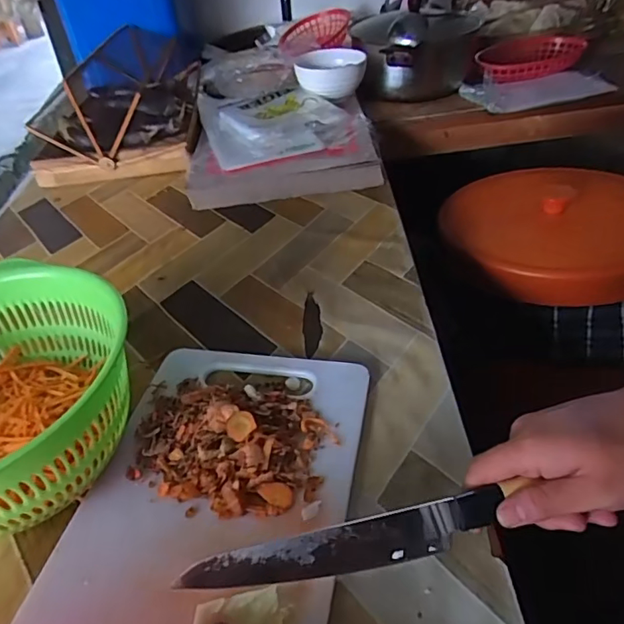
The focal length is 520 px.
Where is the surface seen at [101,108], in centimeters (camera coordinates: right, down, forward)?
(-37.9, -36.5, 91.1)

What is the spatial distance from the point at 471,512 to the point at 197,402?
0.24 m

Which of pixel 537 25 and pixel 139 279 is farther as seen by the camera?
pixel 537 25

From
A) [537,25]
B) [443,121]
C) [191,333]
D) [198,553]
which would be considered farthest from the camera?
[537,25]

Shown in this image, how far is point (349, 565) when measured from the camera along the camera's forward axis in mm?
319

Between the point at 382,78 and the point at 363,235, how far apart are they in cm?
43.3

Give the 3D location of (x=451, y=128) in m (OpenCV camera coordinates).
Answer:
(0.246, -0.324, 0.912)

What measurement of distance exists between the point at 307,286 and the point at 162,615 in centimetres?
34.5

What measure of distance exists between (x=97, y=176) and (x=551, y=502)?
0.79 m

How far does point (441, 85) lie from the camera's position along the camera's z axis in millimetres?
962

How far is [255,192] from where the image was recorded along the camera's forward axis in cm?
73.3

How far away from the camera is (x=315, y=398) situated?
44.5 centimetres

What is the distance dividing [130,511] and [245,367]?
0.523ft

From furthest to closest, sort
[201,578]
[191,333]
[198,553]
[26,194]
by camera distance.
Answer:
[26,194], [191,333], [198,553], [201,578]

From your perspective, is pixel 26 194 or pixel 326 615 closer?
pixel 326 615

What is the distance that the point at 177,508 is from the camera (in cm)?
38.4

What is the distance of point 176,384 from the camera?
47.6 centimetres

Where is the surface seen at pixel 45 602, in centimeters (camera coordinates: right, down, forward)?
(-17.6, 19.2, 34.0)

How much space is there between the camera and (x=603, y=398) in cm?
32.0

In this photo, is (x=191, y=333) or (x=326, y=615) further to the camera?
(x=191, y=333)

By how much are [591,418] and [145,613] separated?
29.9 centimetres

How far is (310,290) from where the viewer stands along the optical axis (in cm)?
57.2

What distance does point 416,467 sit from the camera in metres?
0.40
